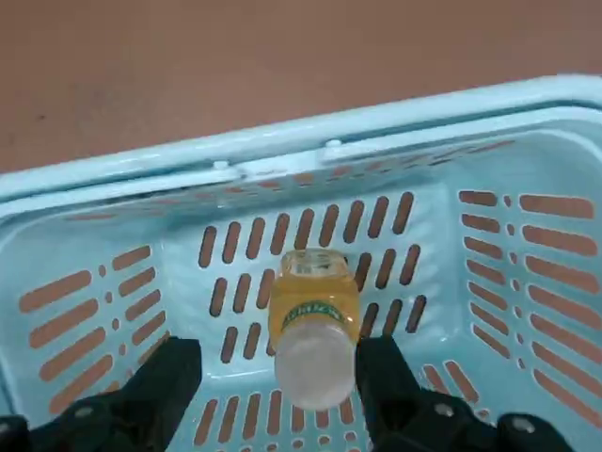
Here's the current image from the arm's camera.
A string stretched from pixel (191,240) to the juice bottle located at (310,321) would measure 17 centimetres.
A string stretched from pixel (115,39) to pixel (201,282) would measure 22 centimetres.
A string stretched from pixel (66,170) to pixel (31,236) would measure 5 centimetres.
A string stretched from pixel (21,141) to pixel (16,320) would measure 21 centimetres.
Measured from the camera, the juice bottle located at (310,321) is 19 centimetres away.
